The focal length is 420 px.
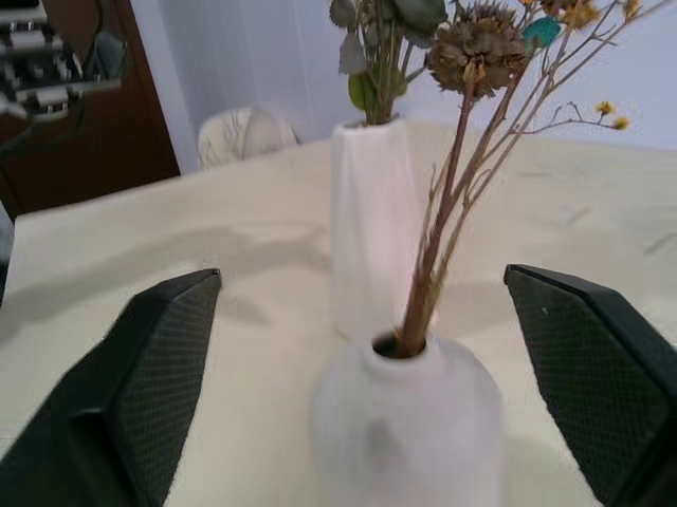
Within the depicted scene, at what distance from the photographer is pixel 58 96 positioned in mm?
304

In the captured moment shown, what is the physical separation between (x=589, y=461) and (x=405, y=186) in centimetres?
19.8

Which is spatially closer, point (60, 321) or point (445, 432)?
point (445, 432)

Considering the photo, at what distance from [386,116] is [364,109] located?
0.014m

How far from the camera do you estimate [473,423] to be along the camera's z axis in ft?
0.437

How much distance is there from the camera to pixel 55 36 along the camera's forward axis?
0.970 feet

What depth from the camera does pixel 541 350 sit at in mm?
88

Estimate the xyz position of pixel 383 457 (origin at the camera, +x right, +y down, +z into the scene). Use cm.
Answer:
(1.6, 6.6, 13.2)

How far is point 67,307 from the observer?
0.404m

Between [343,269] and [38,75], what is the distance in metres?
0.258

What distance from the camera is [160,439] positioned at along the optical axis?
0.221 feet

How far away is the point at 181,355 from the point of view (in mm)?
77

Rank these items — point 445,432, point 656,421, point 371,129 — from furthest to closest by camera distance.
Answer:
point 371,129 > point 445,432 > point 656,421

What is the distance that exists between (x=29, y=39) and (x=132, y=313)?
1.050 ft

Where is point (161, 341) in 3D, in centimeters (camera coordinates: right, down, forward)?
(-2.8, 1.5, 6.8)

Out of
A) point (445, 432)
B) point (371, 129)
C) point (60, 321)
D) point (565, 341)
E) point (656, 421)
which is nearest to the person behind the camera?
point (656, 421)

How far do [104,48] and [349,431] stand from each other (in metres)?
0.296

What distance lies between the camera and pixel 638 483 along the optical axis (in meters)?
0.061

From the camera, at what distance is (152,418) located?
65 mm

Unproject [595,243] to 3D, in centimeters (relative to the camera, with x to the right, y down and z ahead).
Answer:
(24.7, -0.9, 39.0)

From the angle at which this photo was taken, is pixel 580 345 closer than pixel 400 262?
Yes

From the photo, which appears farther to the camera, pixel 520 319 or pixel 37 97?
pixel 37 97
